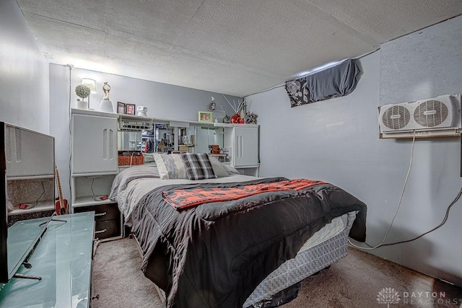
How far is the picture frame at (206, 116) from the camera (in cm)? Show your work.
Edge pixels: (197, 116), (213, 116)
Actual size ~ 27.3 cm
Size in the image = 213 - 197 = 16 px
Focal length ~ 210 px
Depth = focal length * actual size / size in the image = 210 * 27.3 / 16 = 358.3 cm
